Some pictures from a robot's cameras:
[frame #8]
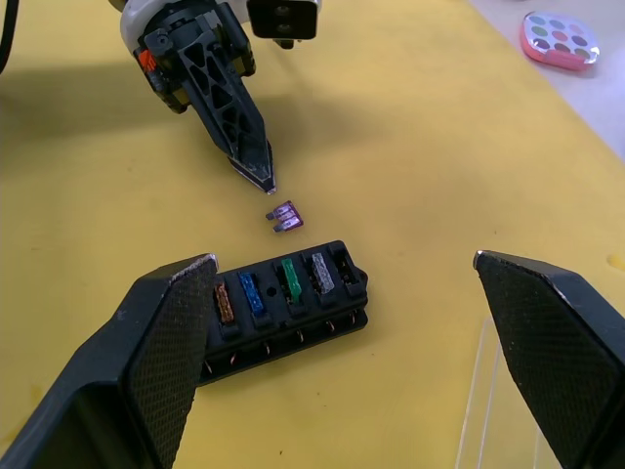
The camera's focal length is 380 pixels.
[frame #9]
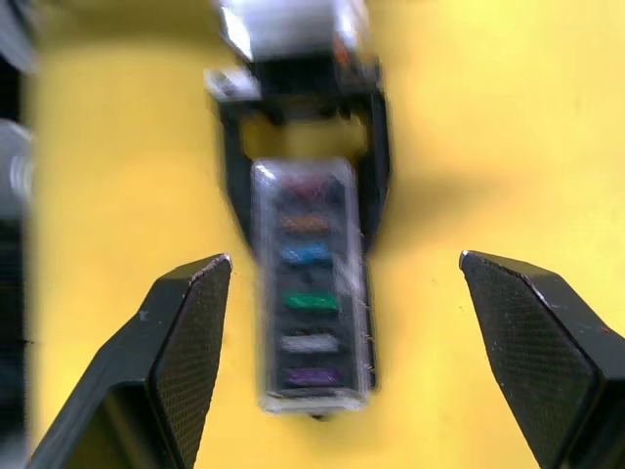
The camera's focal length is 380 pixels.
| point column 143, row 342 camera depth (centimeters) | 6.4 |
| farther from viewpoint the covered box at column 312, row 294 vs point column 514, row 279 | covered box at column 312, row 294 |
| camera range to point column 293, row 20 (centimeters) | 11.6 |
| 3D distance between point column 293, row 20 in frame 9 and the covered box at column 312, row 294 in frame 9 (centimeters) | 9.3 |
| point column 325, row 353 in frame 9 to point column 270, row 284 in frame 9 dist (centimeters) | 3.3 |
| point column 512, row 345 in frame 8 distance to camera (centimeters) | 8.8 |
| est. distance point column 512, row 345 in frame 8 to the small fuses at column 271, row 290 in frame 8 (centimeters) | 11.8 |
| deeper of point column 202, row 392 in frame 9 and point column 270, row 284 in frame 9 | point column 270, row 284 in frame 9 |
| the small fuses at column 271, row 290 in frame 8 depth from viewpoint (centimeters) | 18.6 |
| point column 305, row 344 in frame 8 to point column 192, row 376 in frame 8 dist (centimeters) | 10.7 |
